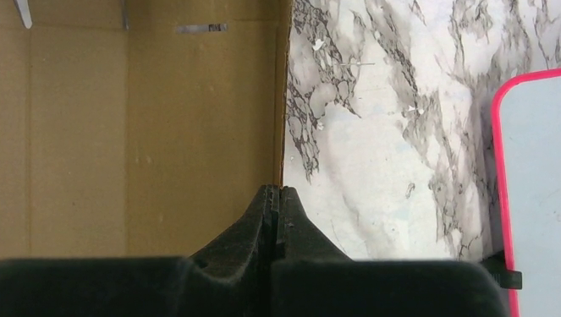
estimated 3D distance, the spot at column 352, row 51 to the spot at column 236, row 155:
4.5 in
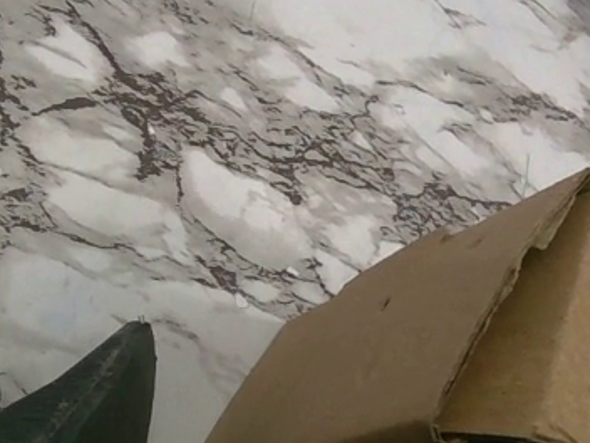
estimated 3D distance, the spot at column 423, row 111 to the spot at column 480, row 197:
1.3 in
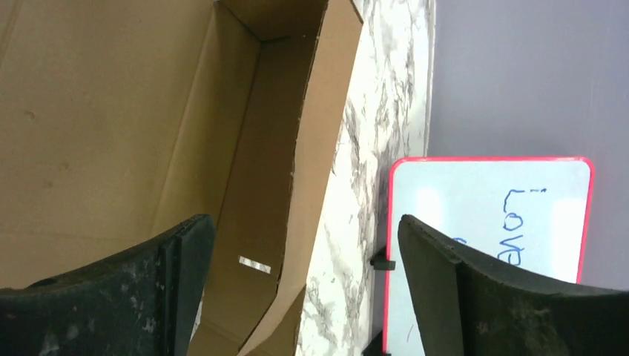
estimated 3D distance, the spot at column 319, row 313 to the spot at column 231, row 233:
7.5 in
